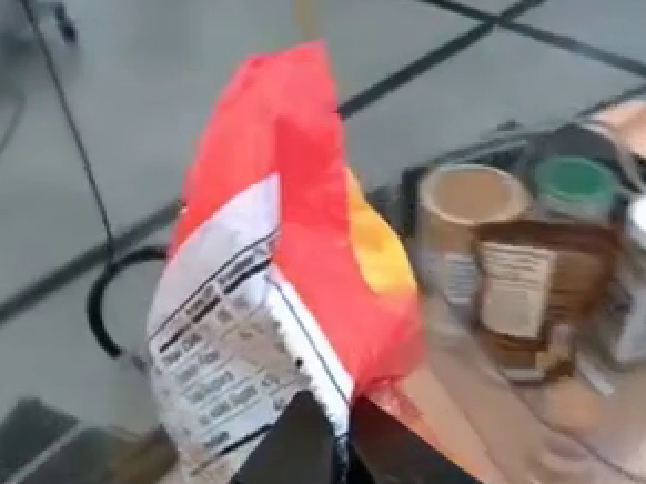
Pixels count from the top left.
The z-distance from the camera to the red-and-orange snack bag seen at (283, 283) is 0.105 metres.
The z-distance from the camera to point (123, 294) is 1.674 metres.
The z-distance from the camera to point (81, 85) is 2.540 metres.
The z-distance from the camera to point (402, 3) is 2.840 metres.
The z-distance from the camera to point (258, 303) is 0.106 metres.
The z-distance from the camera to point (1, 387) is 1.546 metres.
